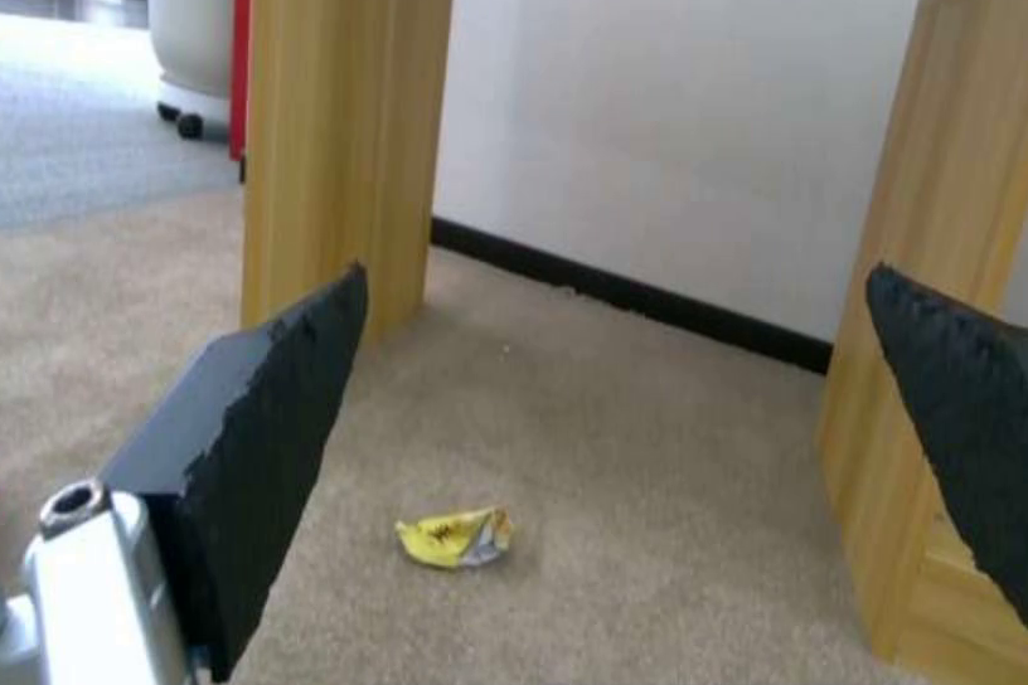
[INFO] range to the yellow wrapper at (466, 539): 60.0 centimetres
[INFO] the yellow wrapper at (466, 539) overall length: 10.3 centimetres
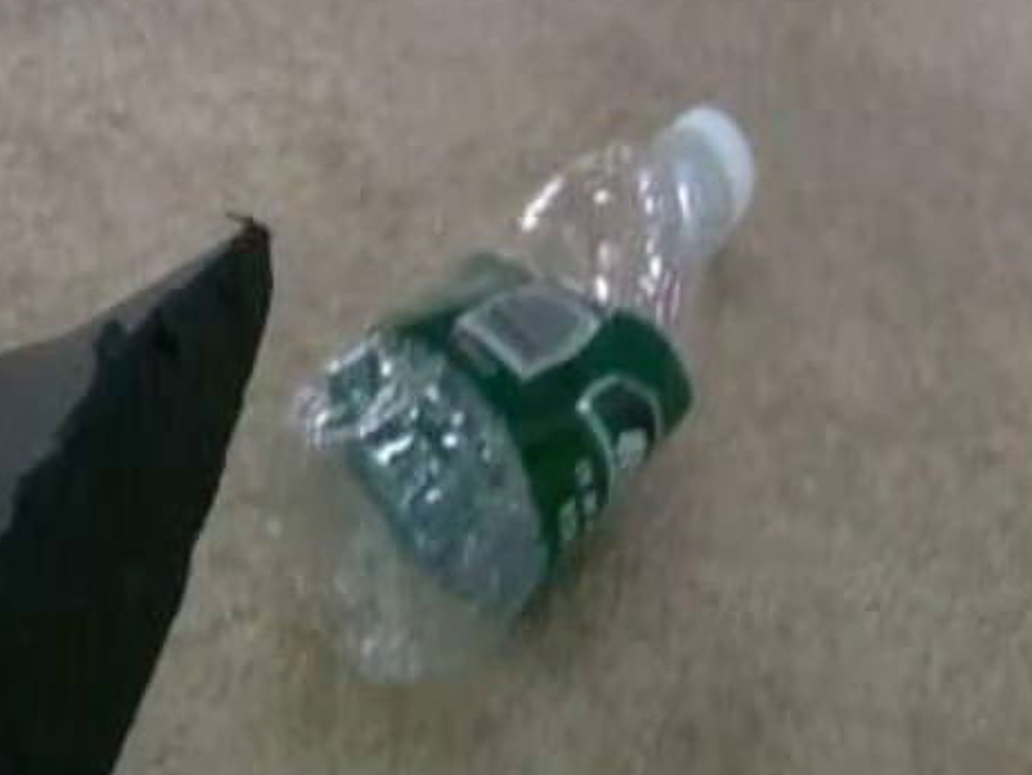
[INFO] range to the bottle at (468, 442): 23.7 centimetres
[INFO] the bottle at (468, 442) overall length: 13.4 centimetres
